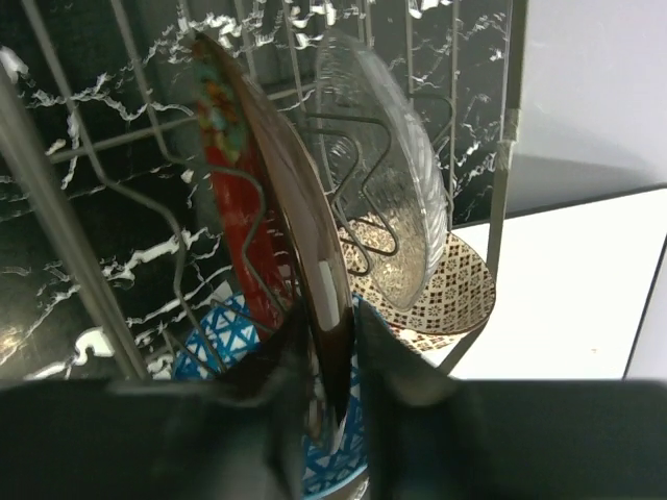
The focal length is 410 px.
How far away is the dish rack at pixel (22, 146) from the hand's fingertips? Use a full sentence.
The distance from the fingertips to the dish rack is 14.6 cm.
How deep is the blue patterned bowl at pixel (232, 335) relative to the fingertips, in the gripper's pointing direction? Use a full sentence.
The forward distance from the fingertips along the gripper's pointing direction to the blue patterned bowl is 3.5 cm.
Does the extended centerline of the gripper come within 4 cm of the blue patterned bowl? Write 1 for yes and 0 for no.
0
